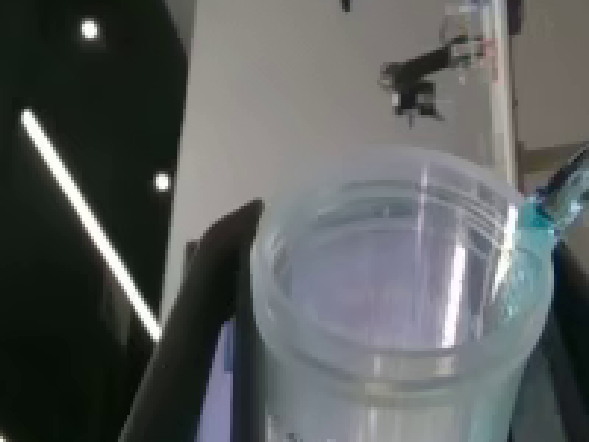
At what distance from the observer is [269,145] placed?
4.047 meters

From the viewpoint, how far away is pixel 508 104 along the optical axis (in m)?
2.634

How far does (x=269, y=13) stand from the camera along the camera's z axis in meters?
4.528

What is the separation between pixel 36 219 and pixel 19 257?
0.245m

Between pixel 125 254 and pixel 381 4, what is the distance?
2.208 meters

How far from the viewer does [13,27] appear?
4903mm

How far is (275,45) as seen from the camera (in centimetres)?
439.6

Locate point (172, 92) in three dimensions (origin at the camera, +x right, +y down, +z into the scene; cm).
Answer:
(-77.5, -80.9, 614.5)

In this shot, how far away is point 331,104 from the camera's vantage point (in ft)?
13.512

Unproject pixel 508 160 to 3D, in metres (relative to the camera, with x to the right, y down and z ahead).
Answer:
(0.624, -0.173, 2.790)

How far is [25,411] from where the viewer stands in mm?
4774

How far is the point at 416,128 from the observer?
3947 mm

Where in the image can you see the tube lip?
[534,240]
